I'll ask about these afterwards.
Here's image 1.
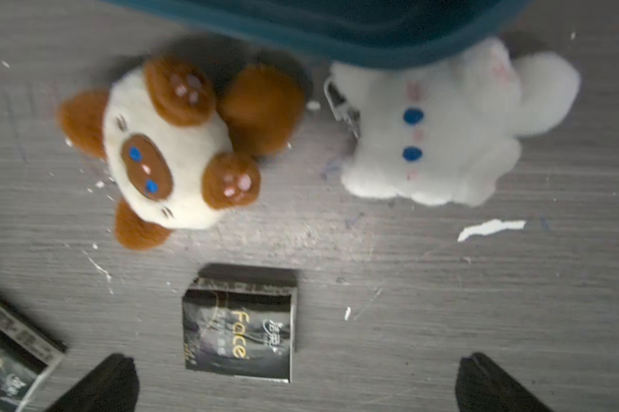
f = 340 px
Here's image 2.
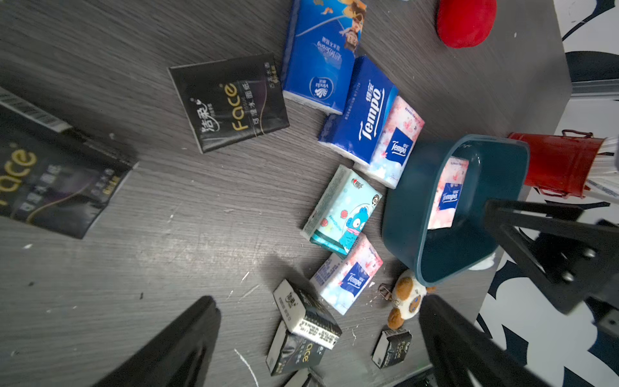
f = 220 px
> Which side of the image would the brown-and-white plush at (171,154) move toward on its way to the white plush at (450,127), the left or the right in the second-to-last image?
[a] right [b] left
[a] right
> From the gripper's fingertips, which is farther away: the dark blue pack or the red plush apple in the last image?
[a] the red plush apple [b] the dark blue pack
[a] the red plush apple
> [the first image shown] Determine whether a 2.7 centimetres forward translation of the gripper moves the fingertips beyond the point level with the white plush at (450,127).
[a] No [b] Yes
[a] No
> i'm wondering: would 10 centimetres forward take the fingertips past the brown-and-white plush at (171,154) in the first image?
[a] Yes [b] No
[a] Yes
